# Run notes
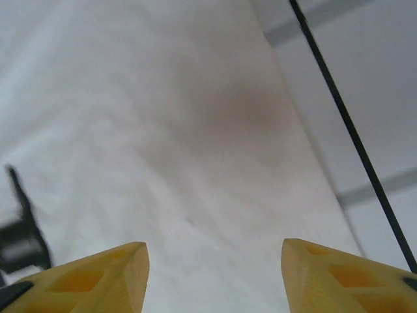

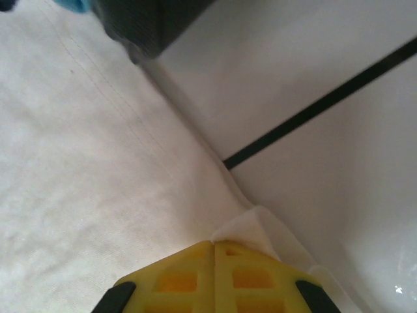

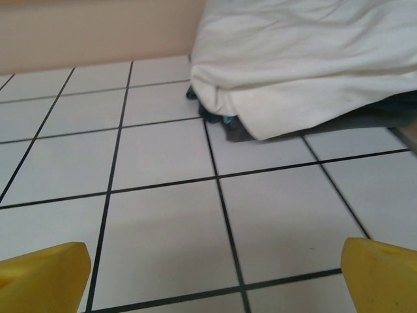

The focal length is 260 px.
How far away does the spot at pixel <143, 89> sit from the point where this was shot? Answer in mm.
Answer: 370 millimetres
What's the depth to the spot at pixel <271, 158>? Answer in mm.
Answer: 255 millimetres
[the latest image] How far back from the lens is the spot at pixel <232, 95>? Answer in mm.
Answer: 226 millimetres
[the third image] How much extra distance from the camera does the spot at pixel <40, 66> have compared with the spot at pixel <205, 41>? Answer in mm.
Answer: 170 millimetres
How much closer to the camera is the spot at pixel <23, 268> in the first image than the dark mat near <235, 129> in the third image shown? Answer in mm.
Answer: 74 millimetres
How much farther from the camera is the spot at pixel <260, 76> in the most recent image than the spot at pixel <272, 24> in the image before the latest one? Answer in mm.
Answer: 129 millimetres
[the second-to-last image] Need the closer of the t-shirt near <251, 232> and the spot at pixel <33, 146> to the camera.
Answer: the t-shirt near <251, 232>
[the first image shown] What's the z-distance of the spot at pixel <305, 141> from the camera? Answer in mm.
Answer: 144 millimetres
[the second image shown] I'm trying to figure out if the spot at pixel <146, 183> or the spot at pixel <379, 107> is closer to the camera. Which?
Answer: the spot at pixel <379, 107>
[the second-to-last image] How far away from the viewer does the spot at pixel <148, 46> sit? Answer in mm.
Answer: 76 millimetres
